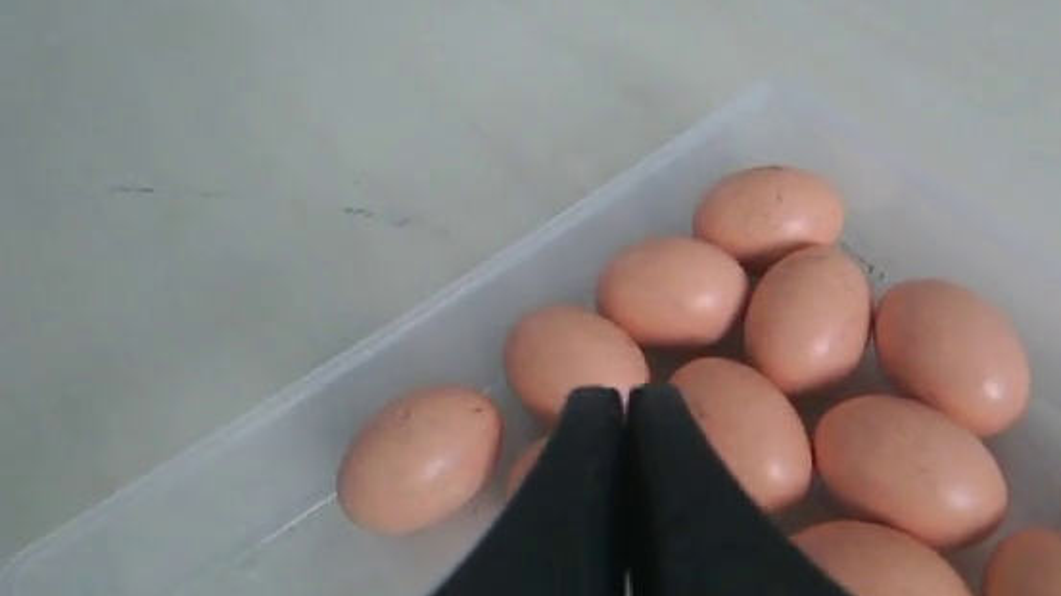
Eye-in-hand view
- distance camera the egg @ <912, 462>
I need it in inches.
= 11.3
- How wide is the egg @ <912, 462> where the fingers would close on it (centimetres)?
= 3.8
